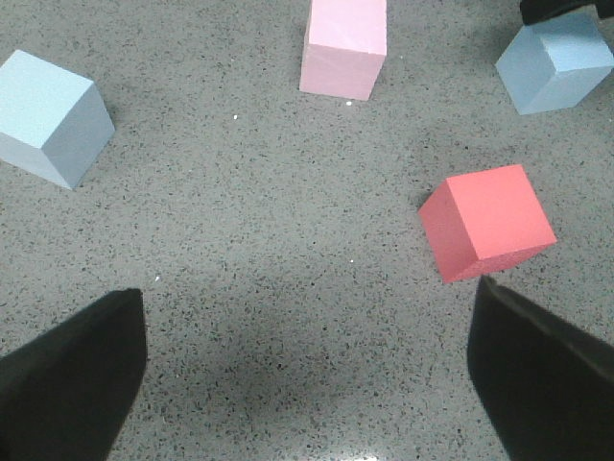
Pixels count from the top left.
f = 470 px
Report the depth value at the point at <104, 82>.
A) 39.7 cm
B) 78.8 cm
A
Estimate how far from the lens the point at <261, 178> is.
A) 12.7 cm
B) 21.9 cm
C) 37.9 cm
C
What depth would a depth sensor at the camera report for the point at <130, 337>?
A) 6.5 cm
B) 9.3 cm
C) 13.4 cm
B
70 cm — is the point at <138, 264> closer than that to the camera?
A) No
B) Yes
B
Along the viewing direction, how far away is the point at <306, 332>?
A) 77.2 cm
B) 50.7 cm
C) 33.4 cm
C
